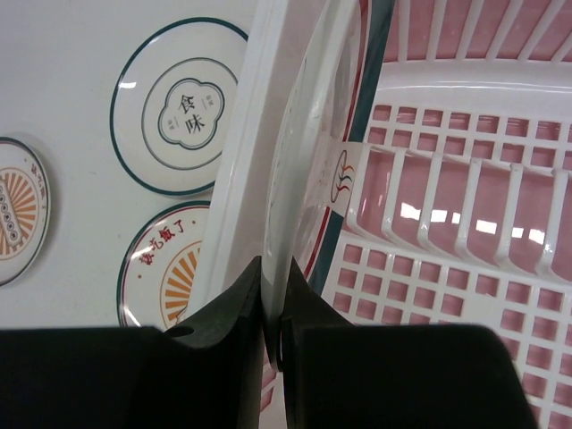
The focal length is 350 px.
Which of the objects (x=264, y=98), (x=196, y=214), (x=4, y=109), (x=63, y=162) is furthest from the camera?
(x=4, y=109)

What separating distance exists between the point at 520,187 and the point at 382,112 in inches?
4.58

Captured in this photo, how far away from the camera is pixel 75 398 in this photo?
1.18 inches

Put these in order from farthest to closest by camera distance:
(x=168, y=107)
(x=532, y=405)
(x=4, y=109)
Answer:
(x=4, y=109)
(x=168, y=107)
(x=532, y=405)

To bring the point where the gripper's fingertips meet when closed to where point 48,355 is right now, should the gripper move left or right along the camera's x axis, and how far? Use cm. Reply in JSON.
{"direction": "left", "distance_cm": 1.7}

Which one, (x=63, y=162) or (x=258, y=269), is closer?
(x=258, y=269)

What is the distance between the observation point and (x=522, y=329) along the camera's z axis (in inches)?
9.58

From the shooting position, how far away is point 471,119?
0.266 metres

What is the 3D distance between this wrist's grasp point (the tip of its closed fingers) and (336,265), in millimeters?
145

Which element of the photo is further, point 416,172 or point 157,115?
point 157,115

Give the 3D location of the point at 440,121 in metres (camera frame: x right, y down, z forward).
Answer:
(0.119, -0.074, 0.273)

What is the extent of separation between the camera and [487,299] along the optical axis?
0.824 ft

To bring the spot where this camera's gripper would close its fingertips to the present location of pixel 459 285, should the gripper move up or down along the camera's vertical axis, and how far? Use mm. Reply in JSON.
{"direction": "down", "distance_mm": 31}

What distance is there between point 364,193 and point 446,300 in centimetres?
10.0

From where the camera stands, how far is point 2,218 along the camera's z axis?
0.422m

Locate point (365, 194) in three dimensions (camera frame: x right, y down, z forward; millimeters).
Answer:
(62, -18, 278)

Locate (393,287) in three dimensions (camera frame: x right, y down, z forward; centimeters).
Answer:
(8.1, 5.4, 27.1)

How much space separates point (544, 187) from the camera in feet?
0.810

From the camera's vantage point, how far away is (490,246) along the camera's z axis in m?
0.253

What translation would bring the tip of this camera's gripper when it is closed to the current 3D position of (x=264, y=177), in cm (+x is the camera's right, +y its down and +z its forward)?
(-0.7, -4.0, 3.4)

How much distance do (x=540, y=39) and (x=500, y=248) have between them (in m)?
0.137

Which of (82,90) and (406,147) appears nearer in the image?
(406,147)

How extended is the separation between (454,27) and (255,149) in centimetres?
15.7

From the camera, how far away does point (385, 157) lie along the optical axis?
28.1 centimetres

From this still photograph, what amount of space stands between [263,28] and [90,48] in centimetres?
33.5

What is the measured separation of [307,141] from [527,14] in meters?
0.191

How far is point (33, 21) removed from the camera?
441mm
